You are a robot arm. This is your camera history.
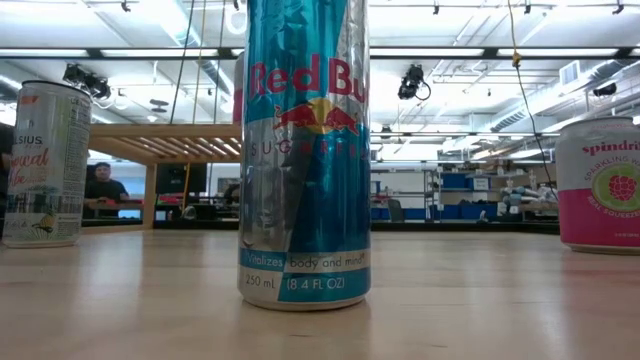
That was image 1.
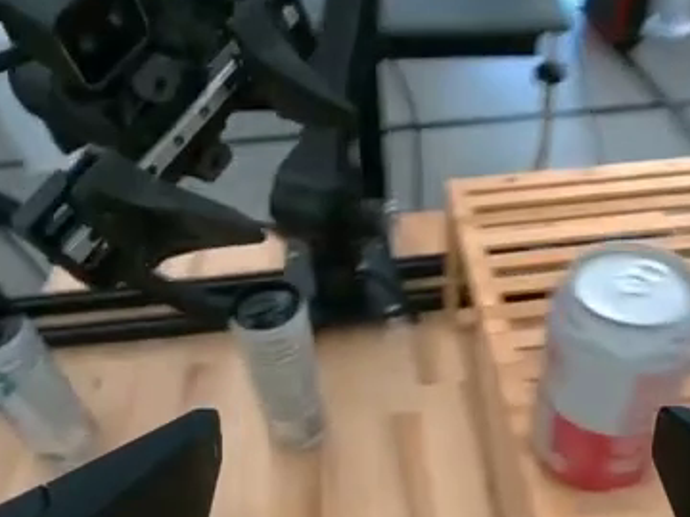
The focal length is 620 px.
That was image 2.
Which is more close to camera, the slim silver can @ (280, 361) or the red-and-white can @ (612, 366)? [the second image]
red-and-white can
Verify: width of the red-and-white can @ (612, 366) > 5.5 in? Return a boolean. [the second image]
false
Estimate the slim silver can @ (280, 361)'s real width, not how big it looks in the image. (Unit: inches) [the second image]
2.0
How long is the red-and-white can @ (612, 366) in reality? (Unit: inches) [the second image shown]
4.9
